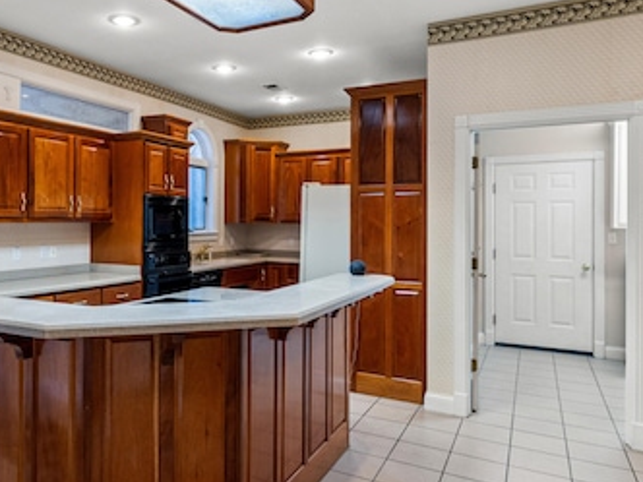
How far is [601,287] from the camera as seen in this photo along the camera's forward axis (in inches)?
246

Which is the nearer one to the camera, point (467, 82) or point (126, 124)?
point (467, 82)

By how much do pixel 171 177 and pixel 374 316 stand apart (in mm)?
2234

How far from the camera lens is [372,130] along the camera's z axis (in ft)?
15.0

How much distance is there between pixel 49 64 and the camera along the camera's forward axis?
4139 mm

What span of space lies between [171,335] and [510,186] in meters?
5.35

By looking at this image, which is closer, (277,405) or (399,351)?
(277,405)

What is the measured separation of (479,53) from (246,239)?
4180 mm

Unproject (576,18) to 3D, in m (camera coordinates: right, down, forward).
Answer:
(1.62, -1.48, 3.85)

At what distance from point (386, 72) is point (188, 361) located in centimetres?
418

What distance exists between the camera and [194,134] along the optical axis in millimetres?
6430

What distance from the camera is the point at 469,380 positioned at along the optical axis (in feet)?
13.9

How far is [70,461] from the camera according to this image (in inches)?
73.4

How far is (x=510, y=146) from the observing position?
6528 mm

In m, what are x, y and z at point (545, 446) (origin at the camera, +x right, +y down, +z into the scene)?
(1.37, 1.30, 3.80)

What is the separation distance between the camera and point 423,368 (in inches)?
177

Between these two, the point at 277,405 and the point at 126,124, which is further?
the point at 126,124

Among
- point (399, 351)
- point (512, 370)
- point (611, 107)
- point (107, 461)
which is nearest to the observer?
point (107, 461)

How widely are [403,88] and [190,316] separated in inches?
124

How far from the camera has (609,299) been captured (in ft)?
20.5

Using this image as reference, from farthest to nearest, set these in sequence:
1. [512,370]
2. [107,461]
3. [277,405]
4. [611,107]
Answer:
[512,370], [611,107], [277,405], [107,461]

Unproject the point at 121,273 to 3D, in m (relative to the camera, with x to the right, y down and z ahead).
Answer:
(-1.79, 0.29, 4.49)

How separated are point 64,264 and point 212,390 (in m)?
3.01
